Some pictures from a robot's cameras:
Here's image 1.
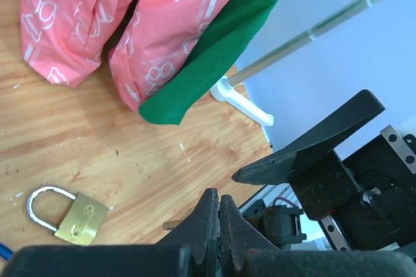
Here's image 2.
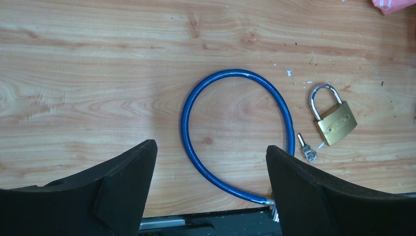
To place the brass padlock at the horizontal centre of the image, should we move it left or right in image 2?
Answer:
Left.
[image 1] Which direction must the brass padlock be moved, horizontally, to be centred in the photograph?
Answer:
Right.
